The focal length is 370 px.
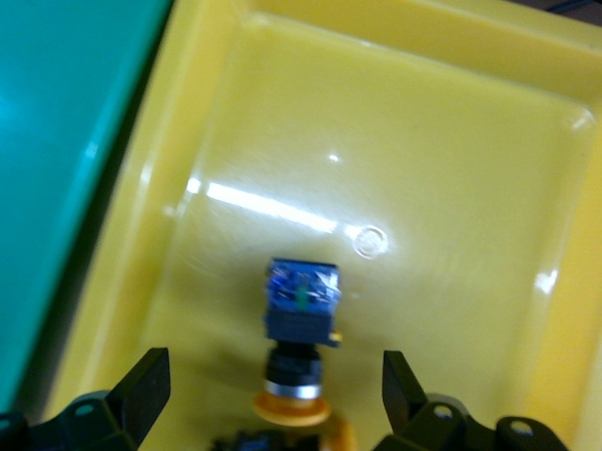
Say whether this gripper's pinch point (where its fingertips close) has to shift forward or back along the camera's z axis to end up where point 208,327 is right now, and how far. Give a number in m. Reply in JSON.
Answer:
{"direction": "forward", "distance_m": 0.039}

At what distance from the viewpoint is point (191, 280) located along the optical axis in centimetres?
20.3

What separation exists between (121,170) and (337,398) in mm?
174

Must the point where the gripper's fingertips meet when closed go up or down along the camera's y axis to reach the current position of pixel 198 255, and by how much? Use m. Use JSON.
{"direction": "up", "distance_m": 0.044}

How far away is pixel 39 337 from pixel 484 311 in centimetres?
24.1

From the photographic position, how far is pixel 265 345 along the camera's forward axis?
20.4cm

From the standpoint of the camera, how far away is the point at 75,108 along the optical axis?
0.681ft

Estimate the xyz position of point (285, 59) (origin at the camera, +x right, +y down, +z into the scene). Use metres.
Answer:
(-0.010, -0.097, 0.211)

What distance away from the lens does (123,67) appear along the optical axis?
186mm

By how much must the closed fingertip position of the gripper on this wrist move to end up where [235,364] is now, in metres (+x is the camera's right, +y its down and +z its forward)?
(-0.027, 0.017, 0.039)

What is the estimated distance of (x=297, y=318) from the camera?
17.6 centimetres

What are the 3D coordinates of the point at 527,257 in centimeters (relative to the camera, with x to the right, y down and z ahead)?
(13.0, 1.8, 20.9)

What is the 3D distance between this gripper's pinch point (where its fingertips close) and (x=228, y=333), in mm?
50

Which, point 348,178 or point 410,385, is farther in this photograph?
point 348,178

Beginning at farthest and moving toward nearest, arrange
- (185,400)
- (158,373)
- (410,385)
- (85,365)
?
(185,400) → (85,365) → (158,373) → (410,385)

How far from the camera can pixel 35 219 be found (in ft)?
0.668

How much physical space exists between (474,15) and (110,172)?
207mm

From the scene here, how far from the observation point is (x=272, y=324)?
0.177 m

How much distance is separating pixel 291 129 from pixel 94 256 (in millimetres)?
130

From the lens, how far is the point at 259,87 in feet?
0.687

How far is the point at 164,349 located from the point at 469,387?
0.547ft

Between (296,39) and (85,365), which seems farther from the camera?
(296,39)

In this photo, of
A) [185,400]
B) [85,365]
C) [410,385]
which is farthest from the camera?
[185,400]

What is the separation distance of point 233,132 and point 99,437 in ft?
0.519

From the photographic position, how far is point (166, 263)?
203mm

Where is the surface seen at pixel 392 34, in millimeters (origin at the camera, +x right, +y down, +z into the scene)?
(51, -110, 205)

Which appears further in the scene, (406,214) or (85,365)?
(406,214)
